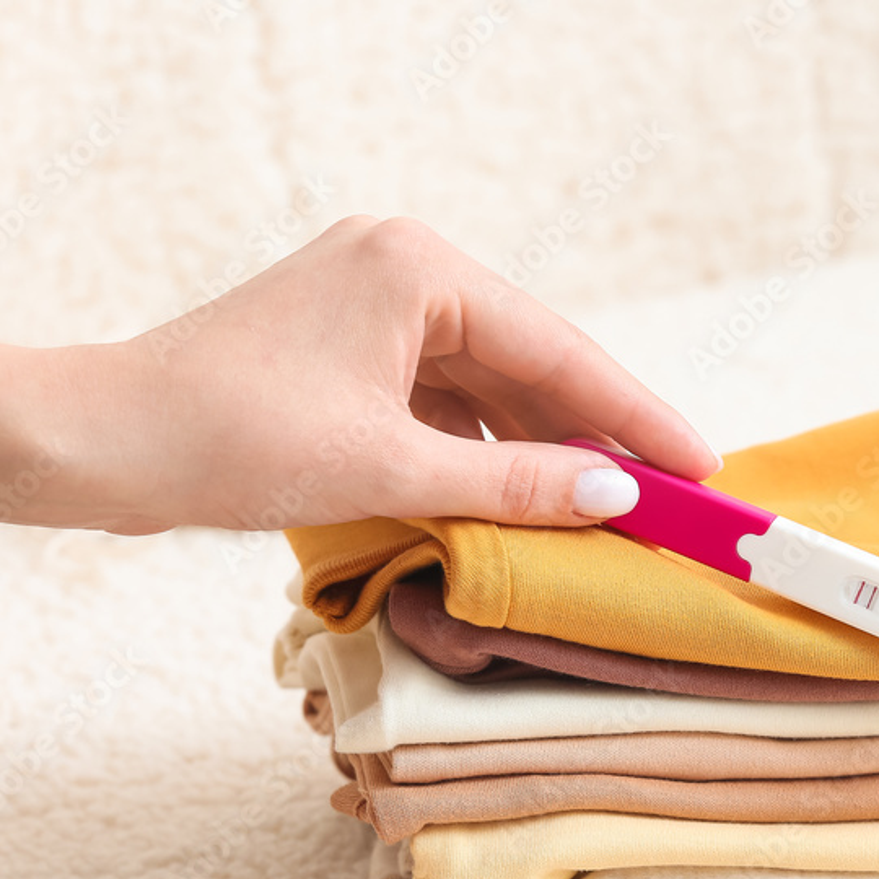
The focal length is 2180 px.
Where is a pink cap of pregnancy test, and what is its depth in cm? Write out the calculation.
Location: (686, 515)
Opposite edges: (564, 443), (749, 564)
Span in the image = √((749 - 564)² + (564 - 443)²) = 221 px
Physical span ≈ 5.2 cm
Distance = focal length × physical span / span in the image = 2180 × 5.2 / 221 = 51.3 cm
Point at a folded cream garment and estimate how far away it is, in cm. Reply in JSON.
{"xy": [638, 708], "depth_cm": 51.3}
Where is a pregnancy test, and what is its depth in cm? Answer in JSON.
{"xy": [839, 580], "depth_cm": 50.5}
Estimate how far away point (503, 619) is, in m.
0.49
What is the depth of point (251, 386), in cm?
49.4
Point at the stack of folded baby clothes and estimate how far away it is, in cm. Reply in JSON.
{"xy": [845, 738], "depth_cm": 52.6}
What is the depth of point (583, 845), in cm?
50.8
